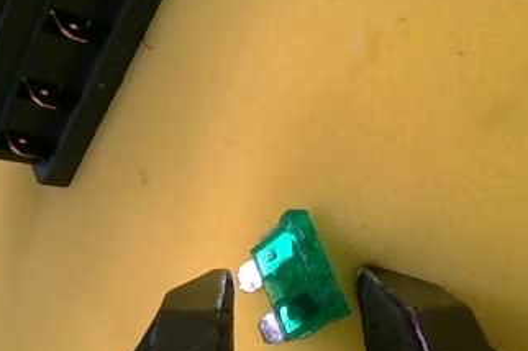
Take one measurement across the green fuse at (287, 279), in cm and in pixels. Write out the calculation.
Physical size ≈ 1.7 cm
Endpoints: (268, 232), (311, 335)
Size in the image = √((311 - 268)² + (335 - 232)²) = 112 px
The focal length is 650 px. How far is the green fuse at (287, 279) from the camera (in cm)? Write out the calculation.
Depth = focal length × physical size / size in the image = 650 × 1.7 / 112 = 9.9 cm
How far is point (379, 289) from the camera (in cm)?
8.8
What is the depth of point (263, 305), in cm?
11.2
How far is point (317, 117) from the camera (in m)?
0.10
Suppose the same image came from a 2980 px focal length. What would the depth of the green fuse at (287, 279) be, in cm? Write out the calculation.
Depth = focal length × physical size / size in the image = 2980 × 1.7 / 112 = 45.2 cm
